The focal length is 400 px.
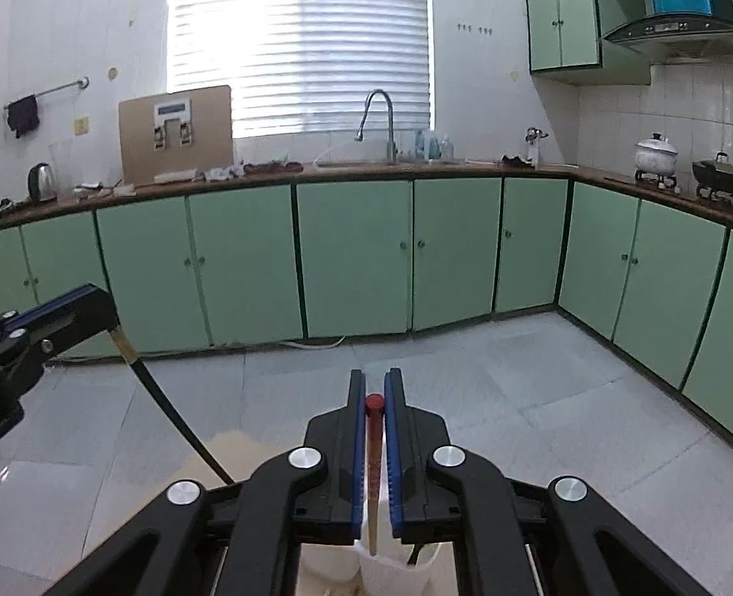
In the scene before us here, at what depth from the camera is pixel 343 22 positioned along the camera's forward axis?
169.2 centimetres

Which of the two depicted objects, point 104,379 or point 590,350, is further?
point 590,350

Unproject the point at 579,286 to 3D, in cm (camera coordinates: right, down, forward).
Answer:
(108.7, -5.1, 180.3)

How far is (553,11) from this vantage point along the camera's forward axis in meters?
1.598

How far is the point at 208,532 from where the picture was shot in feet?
0.208

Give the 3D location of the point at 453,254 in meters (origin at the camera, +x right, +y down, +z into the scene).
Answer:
(0.388, -0.193, 1.712)

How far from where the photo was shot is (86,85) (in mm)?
1458

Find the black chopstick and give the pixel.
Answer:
(170, 407)

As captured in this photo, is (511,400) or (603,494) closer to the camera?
(603,494)

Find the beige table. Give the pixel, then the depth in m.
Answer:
[226,447], 0.544 m

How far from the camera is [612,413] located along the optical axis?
4.035 ft

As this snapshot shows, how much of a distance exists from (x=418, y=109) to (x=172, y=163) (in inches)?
51.59

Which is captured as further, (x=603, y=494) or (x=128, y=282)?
(x=128, y=282)

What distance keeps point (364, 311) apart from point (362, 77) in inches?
48.00

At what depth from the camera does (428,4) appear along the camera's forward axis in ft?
5.670

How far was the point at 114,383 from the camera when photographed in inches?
56.86

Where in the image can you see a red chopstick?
[373, 457]

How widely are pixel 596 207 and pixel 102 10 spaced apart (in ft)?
9.025

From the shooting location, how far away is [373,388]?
149.2cm

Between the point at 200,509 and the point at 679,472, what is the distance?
4.752 ft
